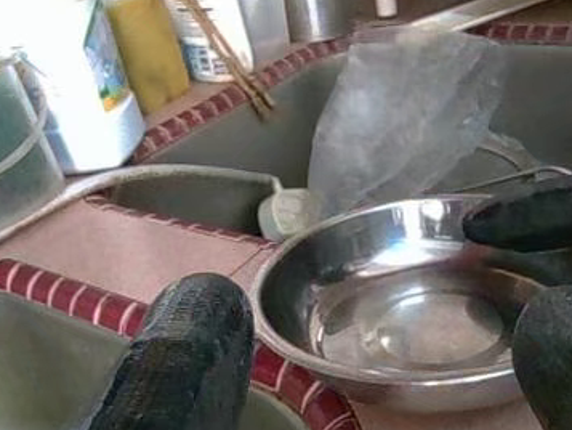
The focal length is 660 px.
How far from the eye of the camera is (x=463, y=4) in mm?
684

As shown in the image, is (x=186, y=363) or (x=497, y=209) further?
(x=497, y=209)

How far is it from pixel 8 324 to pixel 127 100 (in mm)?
197

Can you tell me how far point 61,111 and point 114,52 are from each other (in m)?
0.063

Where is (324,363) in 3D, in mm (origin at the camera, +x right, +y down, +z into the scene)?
(13, 48, 207)

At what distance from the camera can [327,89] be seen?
2.319 ft

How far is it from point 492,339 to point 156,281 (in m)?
0.178

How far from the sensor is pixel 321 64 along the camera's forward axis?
2.264 ft

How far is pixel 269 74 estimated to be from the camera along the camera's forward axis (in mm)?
653

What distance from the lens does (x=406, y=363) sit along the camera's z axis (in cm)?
24.9

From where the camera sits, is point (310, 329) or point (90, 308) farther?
point (90, 308)

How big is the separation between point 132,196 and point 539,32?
1.385 feet

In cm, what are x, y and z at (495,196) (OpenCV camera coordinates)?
(9.1, -0.8, 27.6)

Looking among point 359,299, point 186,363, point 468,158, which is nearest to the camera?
point 186,363

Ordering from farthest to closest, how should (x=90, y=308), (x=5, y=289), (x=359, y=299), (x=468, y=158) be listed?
(x=468, y=158) > (x=5, y=289) > (x=90, y=308) > (x=359, y=299)

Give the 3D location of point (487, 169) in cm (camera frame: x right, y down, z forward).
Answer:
(20.1, -4.6, 63.5)

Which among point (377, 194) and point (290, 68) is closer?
point (377, 194)

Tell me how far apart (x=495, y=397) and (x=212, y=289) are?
0.428 feet

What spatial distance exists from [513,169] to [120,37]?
1.241ft

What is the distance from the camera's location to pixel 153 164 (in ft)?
1.734

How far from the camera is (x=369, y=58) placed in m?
0.654

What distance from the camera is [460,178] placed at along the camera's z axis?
0.634 metres

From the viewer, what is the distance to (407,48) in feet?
2.064
